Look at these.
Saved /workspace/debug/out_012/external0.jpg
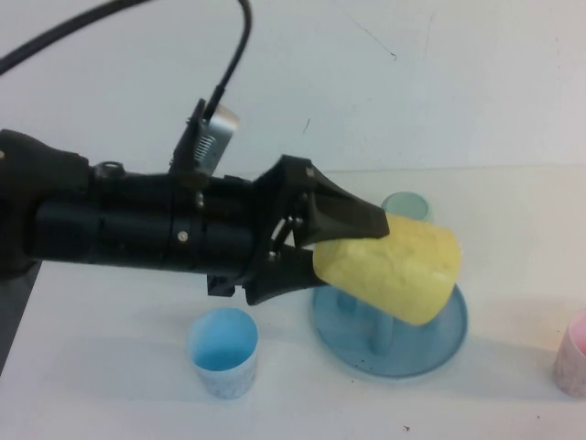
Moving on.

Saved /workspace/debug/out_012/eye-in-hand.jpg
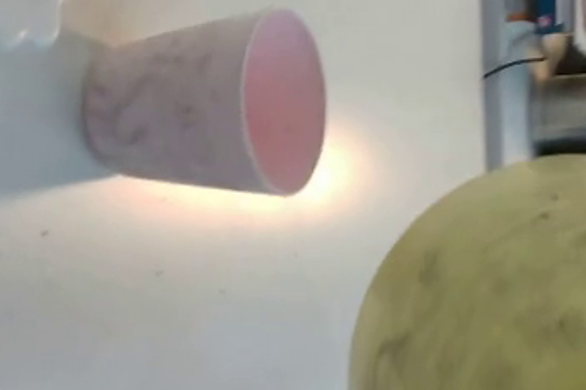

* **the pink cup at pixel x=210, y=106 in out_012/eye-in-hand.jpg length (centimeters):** 10.1
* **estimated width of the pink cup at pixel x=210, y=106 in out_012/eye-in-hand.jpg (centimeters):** 6.4
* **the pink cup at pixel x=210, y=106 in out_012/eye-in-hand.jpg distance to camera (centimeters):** 38.6
